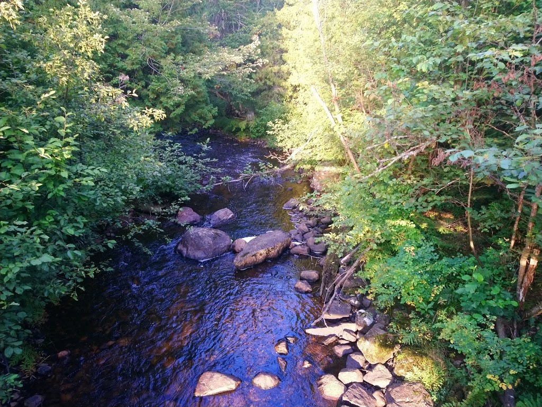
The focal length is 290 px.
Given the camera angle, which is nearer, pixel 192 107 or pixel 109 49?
pixel 109 49

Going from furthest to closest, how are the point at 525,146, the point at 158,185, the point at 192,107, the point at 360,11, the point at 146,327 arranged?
1. the point at 192,107
2. the point at 158,185
3. the point at 360,11
4. the point at 146,327
5. the point at 525,146

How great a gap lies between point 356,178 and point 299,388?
14.5 ft

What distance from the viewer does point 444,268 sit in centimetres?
522

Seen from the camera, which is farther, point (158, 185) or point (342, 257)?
point (158, 185)

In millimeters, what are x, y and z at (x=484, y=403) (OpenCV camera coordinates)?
(2937, 2755, 3994)

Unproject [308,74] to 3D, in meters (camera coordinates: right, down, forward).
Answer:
(1.39, -4.73, 10.64)

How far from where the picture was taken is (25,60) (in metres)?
5.02

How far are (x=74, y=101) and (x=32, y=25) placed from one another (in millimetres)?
1669

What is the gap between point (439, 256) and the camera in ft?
19.1

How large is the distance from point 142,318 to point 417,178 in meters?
7.00

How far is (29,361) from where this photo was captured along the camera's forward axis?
18.4ft

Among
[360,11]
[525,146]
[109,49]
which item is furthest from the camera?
[109,49]

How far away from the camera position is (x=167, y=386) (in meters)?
5.49

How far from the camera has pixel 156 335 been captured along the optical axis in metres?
6.55

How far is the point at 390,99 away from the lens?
13.9 feet

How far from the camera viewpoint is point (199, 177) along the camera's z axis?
10656 mm

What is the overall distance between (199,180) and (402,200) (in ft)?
35.4

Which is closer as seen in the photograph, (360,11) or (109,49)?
(360,11)

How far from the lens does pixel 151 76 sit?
645 inches

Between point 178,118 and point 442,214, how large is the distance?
17271 millimetres

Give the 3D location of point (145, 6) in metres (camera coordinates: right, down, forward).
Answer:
(-6.79, -10.72, 15.70)

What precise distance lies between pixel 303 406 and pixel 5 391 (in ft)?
14.7
